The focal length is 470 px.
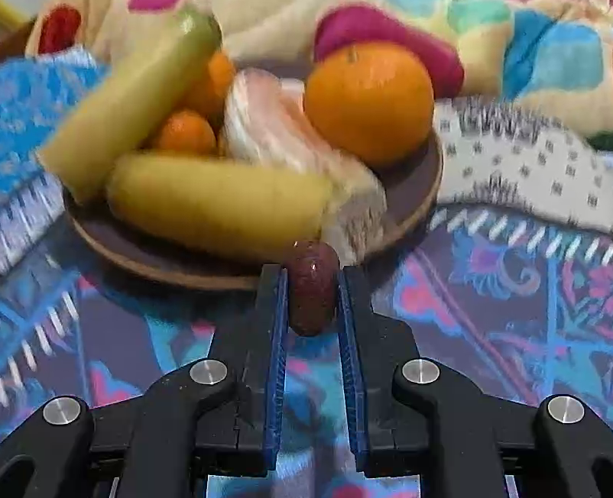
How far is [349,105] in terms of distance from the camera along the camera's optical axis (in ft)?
0.670

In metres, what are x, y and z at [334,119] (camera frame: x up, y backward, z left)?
(0.058, -0.209, -0.013)

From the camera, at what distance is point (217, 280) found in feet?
0.567

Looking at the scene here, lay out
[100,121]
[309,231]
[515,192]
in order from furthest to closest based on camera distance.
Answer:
1. [515,192]
2. [100,121]
3. [309,231]

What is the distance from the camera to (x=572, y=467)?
5.7 cm

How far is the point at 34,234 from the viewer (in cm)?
21.7

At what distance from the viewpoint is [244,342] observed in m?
0.094

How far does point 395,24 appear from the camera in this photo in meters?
0.406

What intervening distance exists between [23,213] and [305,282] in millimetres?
190

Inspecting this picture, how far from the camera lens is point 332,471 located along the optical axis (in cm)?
14.4

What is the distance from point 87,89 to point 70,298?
0.667 feet

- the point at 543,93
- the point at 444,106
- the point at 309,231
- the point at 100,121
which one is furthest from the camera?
the point at 543,93

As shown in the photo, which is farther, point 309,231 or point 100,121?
point 100,121

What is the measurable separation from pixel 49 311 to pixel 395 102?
18.0 cm

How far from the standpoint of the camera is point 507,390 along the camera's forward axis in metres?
0.158

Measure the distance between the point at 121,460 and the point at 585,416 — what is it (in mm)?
76

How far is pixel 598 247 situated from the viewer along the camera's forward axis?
19.7cm

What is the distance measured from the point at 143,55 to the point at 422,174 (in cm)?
14.3

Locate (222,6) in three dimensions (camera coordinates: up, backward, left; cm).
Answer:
(28.4, -50.1, 10.1)

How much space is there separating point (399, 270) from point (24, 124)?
279 mm

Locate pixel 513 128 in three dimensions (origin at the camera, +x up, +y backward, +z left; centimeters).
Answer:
(6.8, -25.6, -12.4)

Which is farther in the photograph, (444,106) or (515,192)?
(444,106)

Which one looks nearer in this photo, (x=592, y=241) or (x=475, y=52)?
(x=592, y=241)
